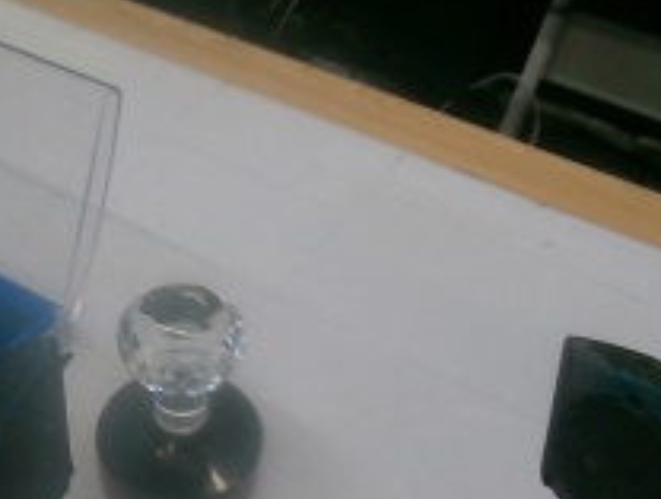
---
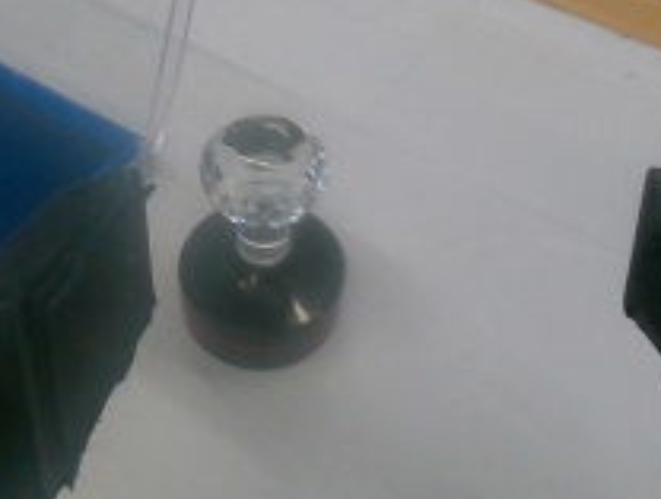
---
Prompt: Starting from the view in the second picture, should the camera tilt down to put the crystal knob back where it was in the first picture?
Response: No.

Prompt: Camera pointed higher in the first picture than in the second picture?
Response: Yes.

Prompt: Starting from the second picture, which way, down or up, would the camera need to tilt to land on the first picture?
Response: Up.

